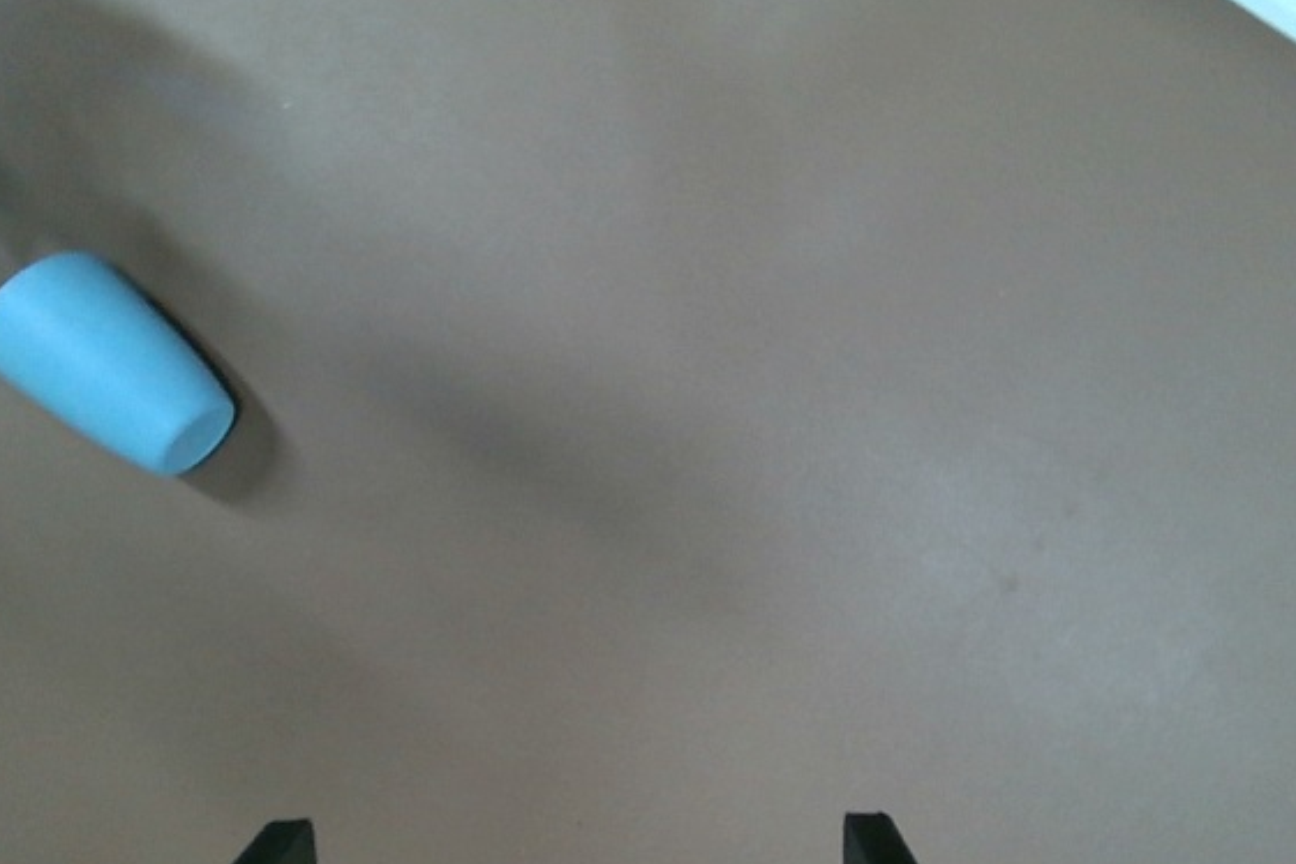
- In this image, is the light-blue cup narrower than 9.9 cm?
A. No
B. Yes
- B. Yes
